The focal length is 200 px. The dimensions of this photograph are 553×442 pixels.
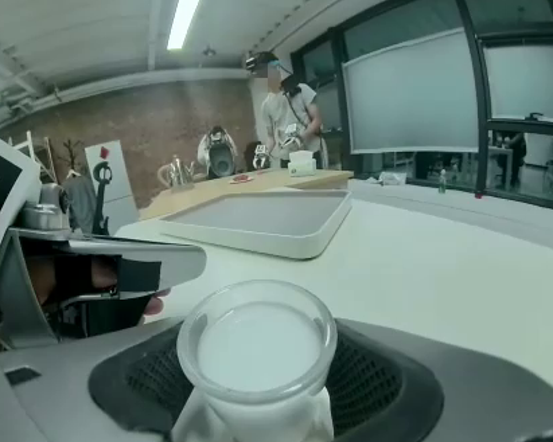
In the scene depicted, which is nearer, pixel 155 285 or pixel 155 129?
pixel 155 285

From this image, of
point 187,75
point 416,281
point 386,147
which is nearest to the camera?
point 416,281

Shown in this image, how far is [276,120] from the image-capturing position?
1490mm

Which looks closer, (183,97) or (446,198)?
(446,198)

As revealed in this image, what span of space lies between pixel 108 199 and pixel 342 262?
3270 millimetres

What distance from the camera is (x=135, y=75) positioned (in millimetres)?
2303

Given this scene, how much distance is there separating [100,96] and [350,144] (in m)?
3.999

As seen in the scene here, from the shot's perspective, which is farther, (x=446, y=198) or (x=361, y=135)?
(x=361, y=135)

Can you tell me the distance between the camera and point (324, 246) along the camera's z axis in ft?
0.850

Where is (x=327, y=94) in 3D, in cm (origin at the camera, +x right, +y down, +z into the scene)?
(77.4, -186.0, 268.6)

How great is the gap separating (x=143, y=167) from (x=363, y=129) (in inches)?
136.77

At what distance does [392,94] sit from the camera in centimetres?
194.7

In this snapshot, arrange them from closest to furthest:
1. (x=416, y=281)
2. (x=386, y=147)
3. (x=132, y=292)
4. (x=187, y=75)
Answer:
(x=132, y=292) < (x=416, y=281) < (x=386, y=147) < (x=187, y=75)

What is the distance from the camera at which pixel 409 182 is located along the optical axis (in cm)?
213.1

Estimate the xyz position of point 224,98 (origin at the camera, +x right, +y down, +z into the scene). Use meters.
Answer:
(-0.970, -2.331, 3.426)

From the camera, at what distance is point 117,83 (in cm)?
222.7

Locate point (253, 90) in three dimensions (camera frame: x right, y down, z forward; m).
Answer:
(-0.426, -2.600, 3.611)

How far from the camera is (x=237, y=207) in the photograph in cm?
49.7

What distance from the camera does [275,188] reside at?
30.72 inches

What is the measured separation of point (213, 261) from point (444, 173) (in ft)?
7.193

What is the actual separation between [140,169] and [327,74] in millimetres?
3352

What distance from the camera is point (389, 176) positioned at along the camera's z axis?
7.176ft

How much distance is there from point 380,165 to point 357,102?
0.875 m
